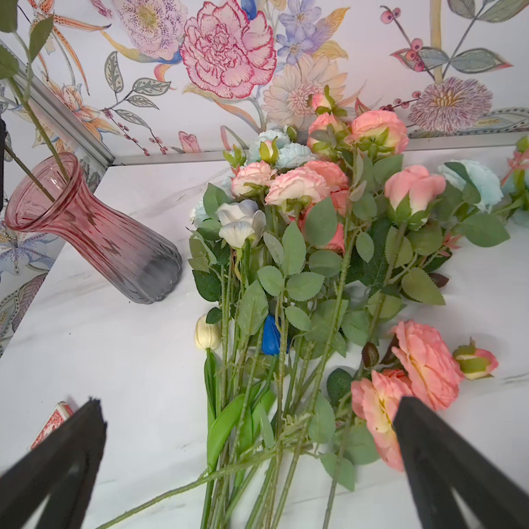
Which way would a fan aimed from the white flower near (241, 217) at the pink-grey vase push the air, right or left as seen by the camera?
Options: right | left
left
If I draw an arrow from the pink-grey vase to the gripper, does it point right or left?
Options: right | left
right
